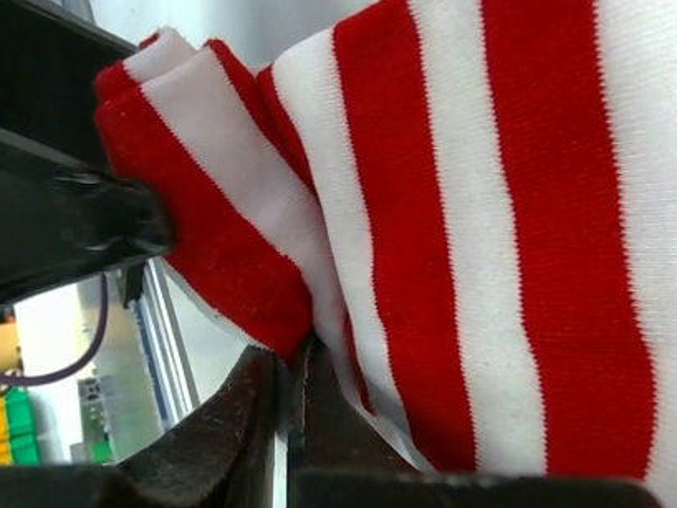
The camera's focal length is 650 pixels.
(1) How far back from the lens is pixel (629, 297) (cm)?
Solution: 7.2 cm
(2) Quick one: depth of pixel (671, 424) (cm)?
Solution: 6.9 cm
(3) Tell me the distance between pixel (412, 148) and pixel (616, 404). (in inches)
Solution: 1.8 in
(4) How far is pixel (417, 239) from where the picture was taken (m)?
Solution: 0.101 m
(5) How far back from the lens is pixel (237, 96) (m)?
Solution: 0.120 m
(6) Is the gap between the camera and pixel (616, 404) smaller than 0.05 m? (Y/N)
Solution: N
